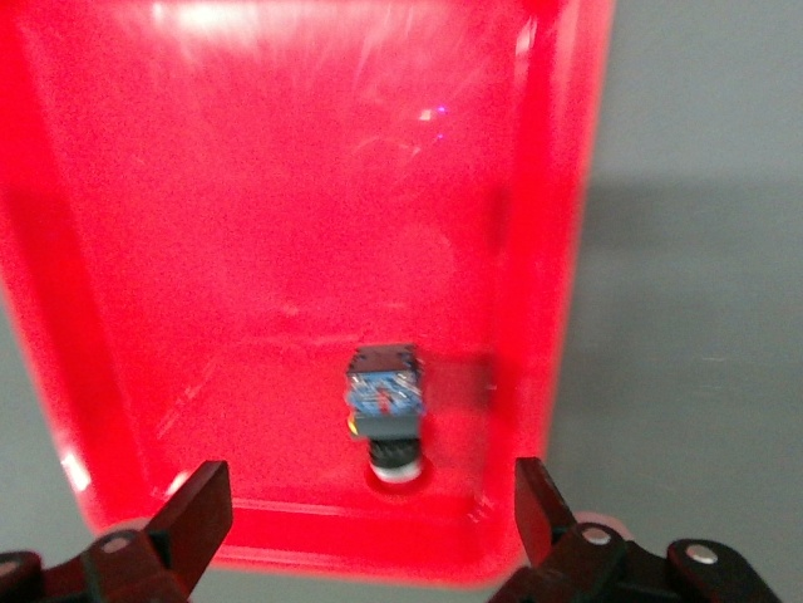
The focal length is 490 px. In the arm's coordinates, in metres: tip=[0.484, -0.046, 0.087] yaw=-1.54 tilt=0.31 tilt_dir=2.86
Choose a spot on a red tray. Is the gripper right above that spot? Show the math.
Red tray: pixel (255, 189)
Spot straight below the gripper: (398, 379)
Gap right in the image ≈ -0.068 m
Gap up in the image ≈ 0.086 m
Image right, in the arm's axes = (cos(yaw), sin(yaw)) = (cos(-1.54), sin(-1.54)) = (0.031, -1.000)
Image up, in the arm's axes = (-sin(yaw), cos(yaw)) = (1.000, 0.031)
Move = gap right × image right + gap up × image up = -0.068 × (0.031, -1.000) + 0.086 × (1.000, 0.031) = (0.084, 0.071) m
New position = tip + move = (0.484, -0.046) + (0.084, 0.071) = (0.568, 0.025) m
Distance to move = √(0.084² + 0.071²) = 0.110 m
Lined up (within 0.02 m)? 0.110 ≥ 0.02, so no
